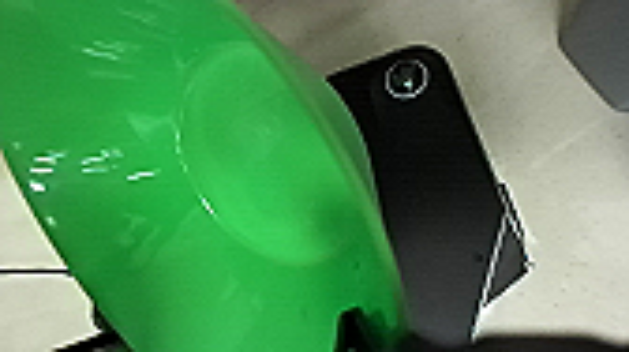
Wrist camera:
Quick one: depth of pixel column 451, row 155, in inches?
It's roughly 16.0 in from the lens.
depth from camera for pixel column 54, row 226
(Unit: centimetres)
19.3 cm from the camera.
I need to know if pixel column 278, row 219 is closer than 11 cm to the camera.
no
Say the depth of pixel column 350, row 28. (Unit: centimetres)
The camera is 78.9 cm from pixel column 350, row 28.
